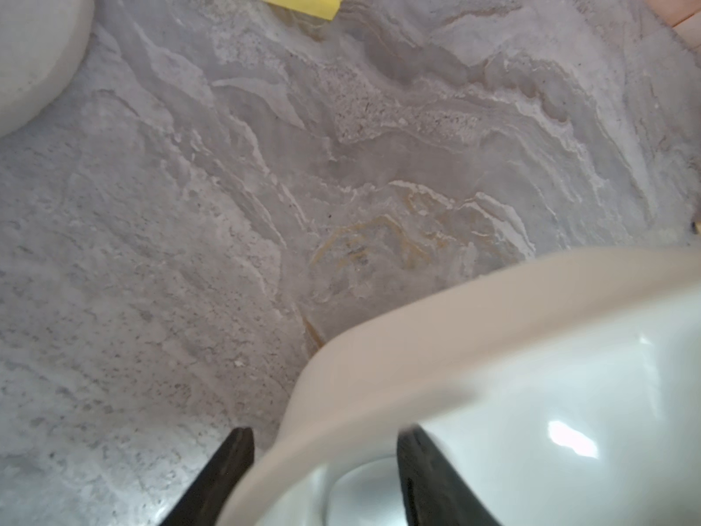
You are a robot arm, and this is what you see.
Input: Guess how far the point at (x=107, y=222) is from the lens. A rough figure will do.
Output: 9 cm
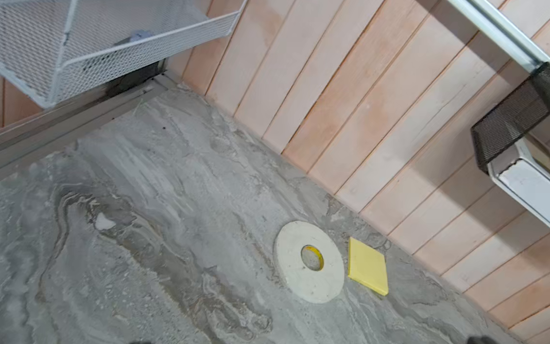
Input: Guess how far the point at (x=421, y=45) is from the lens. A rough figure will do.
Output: 47 cm
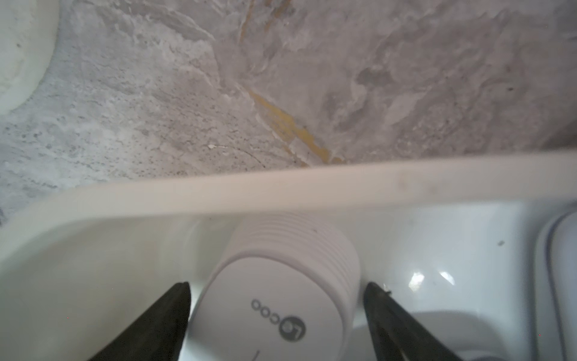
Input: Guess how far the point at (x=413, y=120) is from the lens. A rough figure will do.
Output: 9 cm
